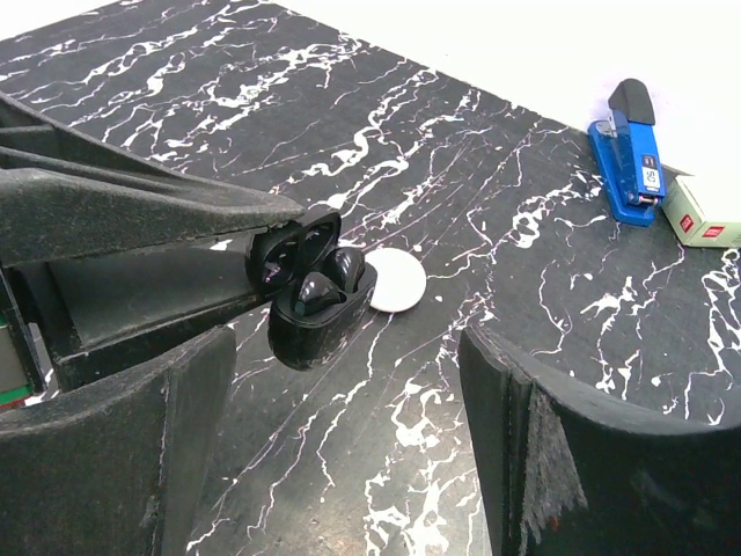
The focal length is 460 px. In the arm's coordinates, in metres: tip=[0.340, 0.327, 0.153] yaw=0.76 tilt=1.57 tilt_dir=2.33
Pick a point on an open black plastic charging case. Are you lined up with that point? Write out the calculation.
Open black plastic charging case: pixel (306, 341)
Spot straight below the gripper: (346, 333)
Offset right in the picture: about -0.013 m
Offset up in the picture: about -0.006 m
Picture right, in the arm's axes = (cos(yaw), sin(yaw)) = (cos(0.76), sin(0.76)) = (0.725, 0.689)
Picture up, in the arm's axes = (-sin(yaw), cos(yaw)) = (-0.689, 0.725)
Move = offset right * picture right + offset up * picture up = -0.013 * (0.725, 0.689) + (-0.006) * (-0.689, 0.725) = (-0.005, -0.013) m
New position = tip + move = (0.340, 0.327) + (-0.005, -0.013) = (0.335, 0.314) m
Length of the move = sqrt((-0.005)^2 + (-0.013)^2) = 0.014 m
Lined up (within 0.02 m)? 0.014 < 0.02, so yes
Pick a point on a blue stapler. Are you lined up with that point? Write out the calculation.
Blue stapler: pixel (631, 151)
Spot straight below the gripper: (346, 333)
Offset right in the picture: about 0.249 m
Offset up in the picture: about 0.256 m
Picture right, in the arm's axes = (cos(yaw), sin(yaw)) = (cos(0.76), sin(0.76)) = (0.725, 0.689)
Picture up, in the arm's axes = (-sin(yaw), cos(yaw)) = (-0.689, 0.725)
Move = offset right * picture right + offset up * picture up = 0.249 * (0.725, 0.689) + 0.256 * (-0.689, 0.725) = (0.004, 0.357) m
New position = tip + move = (0.340, 0.327) + (0.004, 0.357) = (0.344, 0.684) m
Length of the move = sqrt(0.004^2 + 0.357^2) = 0.357 m
Lined up (within 0.02 m)? 0.357 >= 0.02, so no
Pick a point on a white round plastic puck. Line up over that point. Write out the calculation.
White round plastic puck: pixel (394, 280)
Spot straight below the gripper: (346, 333)
Offset right in the picture: about 0.035 m
Offset up in the picture: about 0.118 m
Picture right, in the arm's axes = (cos(yaw), sin(yaw)) = (cos(0.76), sin(0.76)) = (0.725, 0.689)
Picture up, in the arm's axes = (-sin(yaw), cos(yaw)) = (-0.689, 0.725)
Move = offset right * picture right + offset up * picture up = 0.035 * (0.725, 0.689) + 0.118 * (-0.689, 0.725) = (-0.056, 0.110) m
New position = tip + move = (0.340, 0.327) + (-0.056, 0.110) = (0.284, 0.437) m
Length of the move = sqrt((-0.056)^2 + 0.110^2) = 0.123 m
Lined up already (within 0.02 m)? 0.123 >= 0.02, so no
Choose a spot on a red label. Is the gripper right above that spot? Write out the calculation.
Red label: pixel (716, 231)
Spot straight below the gripper: (346, 333)
Offset right in the picture: about 0.304 m
Offset up in the picture: about 0.182 m
Picture right, in the arm's axes = (cos(yaw), sin(yaw)) = (cos(0.76), sin(0.76)) = (0.725, 0.689)
Picture up, in the arm's axes = (-sin(yaw), cos(yaw)) = (-0.689, 0.725)
Move = offset right * picture right + offset up * picture up = 0.304 * (0.725, 0.689) + 0.182 * (-0.689, 0.725) = (0.095, 0.341) m
New position = tip + move = (0.340, 0.327) + (0.095, 0.341) = (0.435, 0.668) m
Length of the move = sqrt(0.095^2 + 0.341^2) = 0.354 m
Lined up (within 0.02 m)? 0.354 >= 0.02, so no
